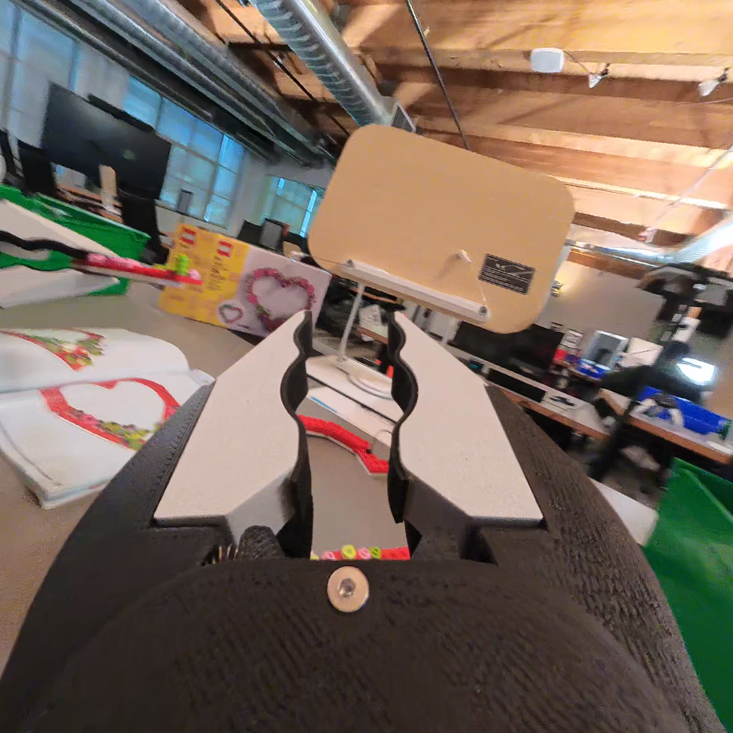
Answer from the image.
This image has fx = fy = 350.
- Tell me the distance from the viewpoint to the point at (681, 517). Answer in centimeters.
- 29 centimeters
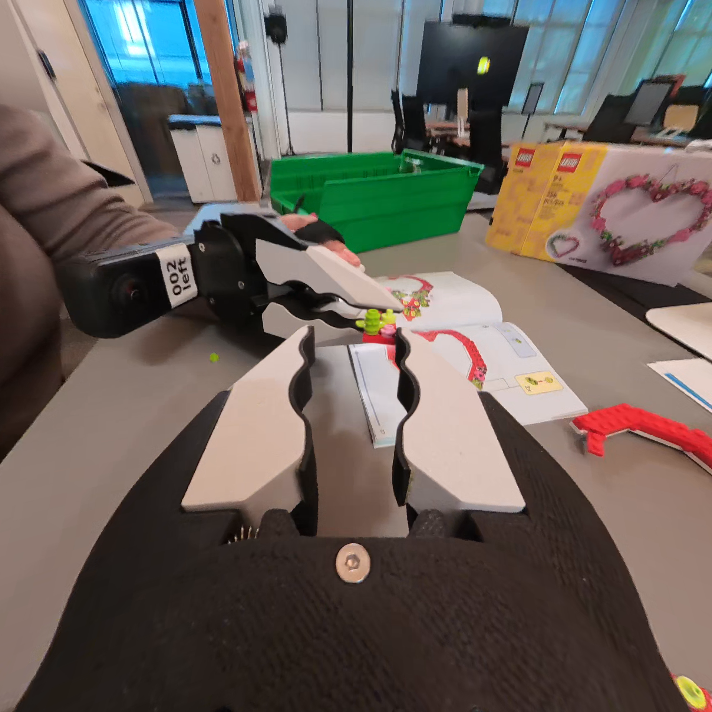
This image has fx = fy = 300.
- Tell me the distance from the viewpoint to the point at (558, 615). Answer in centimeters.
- 4 centimeters
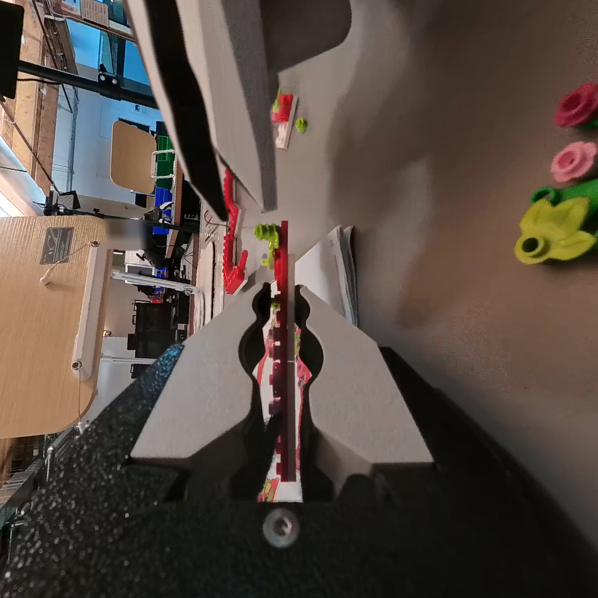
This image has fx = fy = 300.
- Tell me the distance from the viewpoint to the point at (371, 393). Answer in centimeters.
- 8 centimeters
